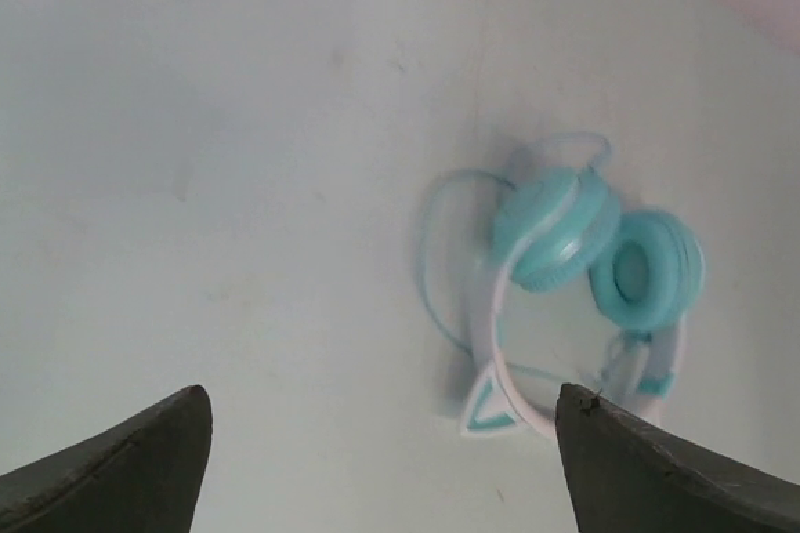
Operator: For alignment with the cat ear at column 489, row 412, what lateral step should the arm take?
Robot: Maybe 6.7 cm to the right.
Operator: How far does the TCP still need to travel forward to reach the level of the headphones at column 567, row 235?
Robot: Close to 19.9 cm.
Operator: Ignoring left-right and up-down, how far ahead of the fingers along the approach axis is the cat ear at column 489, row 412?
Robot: The cat ear at column 489, row 412 is 12.2 cm ahead.
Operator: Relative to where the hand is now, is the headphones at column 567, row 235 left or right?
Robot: That's right.
